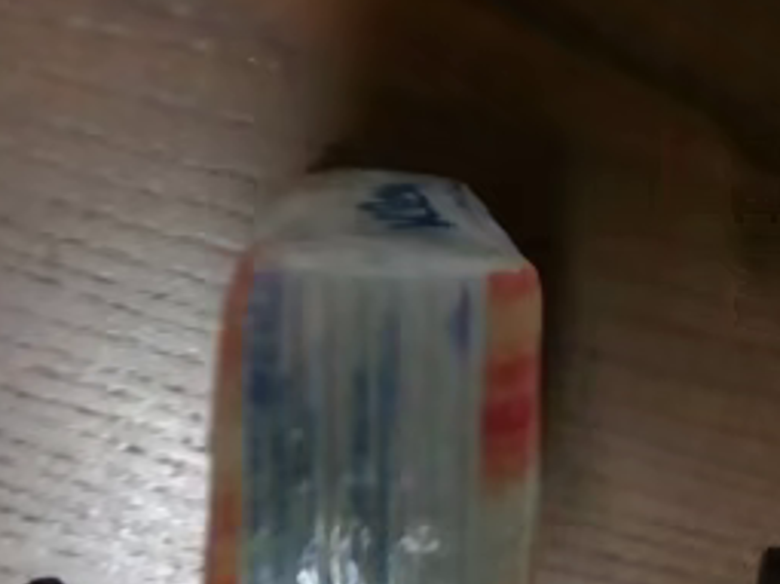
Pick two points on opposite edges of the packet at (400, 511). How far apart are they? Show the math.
Real size ~ 2.7 cm
Opposite edges: (212, 503), (533, 517)
Size in the image = sqrt((533 - 212)**2 + (517 - 503)**2) = 321 px
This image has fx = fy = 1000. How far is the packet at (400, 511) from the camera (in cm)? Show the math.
Depth = focal length * real size / size in the image = 1000 * 2.7 / 321 = 8.4 cm
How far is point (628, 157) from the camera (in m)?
0.127
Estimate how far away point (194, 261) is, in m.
0.133
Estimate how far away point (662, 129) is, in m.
0.126
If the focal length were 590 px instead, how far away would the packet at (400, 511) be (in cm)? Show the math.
Depth = focal length * real size / size in the image = 590 * 2.7 / 321 = 5.0 cm
